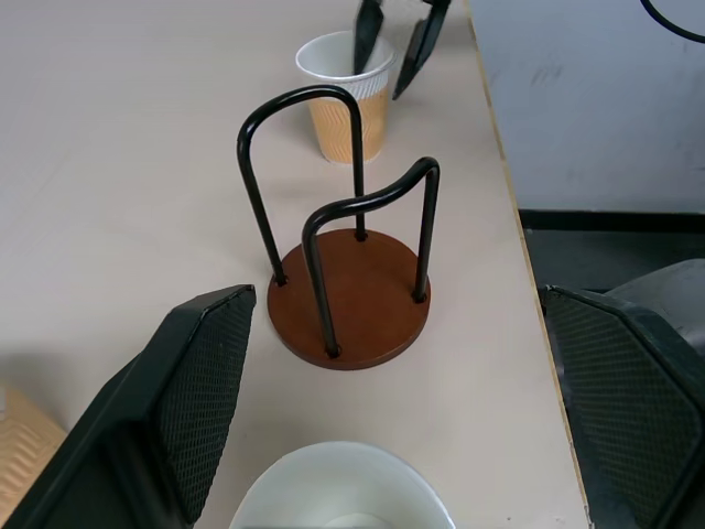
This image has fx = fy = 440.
Could you estimate how far point (422, 38) is from the camera? Measure in inches.
11.5
Guess how far the holder near (349, 299) is from the lens. Measure in inches.
10.8
camera to point (630, 430) distance pls
Measure in inches.
2.9
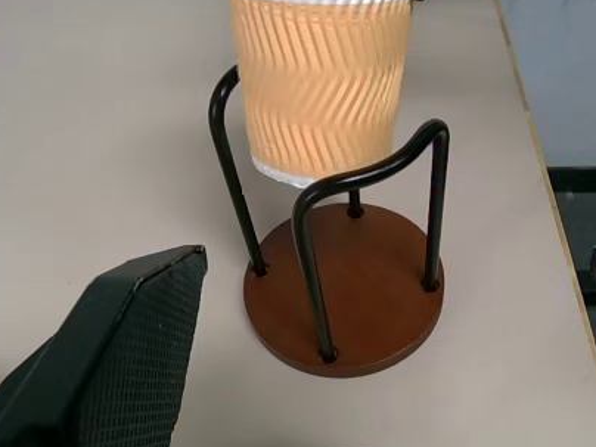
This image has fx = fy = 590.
Could you estimate how far the held cup near (317, 55) is from the camera? Measure in inches.
7.9
Guess how far point (250, 80) is from the lens. Measure in inches.
8.7
camera to point (286, 3) distance pls
Measure in inches.
7.5
